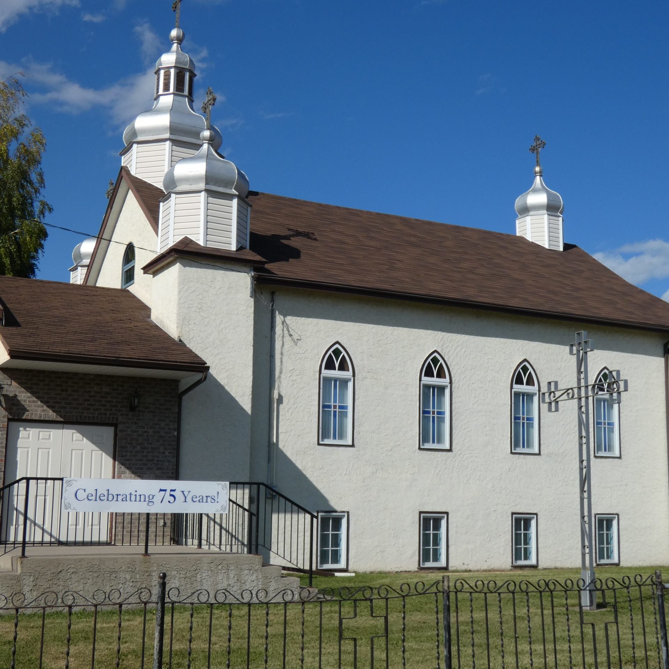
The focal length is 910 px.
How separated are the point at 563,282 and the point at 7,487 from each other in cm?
1388

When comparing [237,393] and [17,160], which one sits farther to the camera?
[17,160]

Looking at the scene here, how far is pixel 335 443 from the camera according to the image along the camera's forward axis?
1706 centimetres

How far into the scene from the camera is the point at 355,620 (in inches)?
428

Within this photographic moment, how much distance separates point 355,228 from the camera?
20.8m

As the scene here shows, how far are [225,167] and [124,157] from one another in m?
5.74

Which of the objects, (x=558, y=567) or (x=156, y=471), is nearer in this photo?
(x=156, y=471)

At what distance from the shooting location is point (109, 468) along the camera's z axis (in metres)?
15.0

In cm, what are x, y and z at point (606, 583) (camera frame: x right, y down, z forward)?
(253, 232, 848)

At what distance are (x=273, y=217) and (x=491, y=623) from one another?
36.0 ft

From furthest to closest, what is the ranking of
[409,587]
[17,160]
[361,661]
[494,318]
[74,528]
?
[17,160], [494,318], [74,528], [361,661], [409,587]

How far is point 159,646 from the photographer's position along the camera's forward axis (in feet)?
22.5

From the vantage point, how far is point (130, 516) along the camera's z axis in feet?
48.6

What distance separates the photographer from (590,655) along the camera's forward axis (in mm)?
9688

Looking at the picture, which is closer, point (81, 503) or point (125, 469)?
point (81, 503)

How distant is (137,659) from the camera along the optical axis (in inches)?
356

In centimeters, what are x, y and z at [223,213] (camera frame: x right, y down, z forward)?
(-206, -225, 1692)

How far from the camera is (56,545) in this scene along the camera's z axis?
14.3m

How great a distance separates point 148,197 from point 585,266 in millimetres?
11331

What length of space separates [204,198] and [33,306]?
12.0ft

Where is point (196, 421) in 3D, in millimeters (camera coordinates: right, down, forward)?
(-2352, 1484, 15570)

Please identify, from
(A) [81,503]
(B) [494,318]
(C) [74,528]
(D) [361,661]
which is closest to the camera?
(D) [361,661]

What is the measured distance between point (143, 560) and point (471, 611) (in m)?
5.92
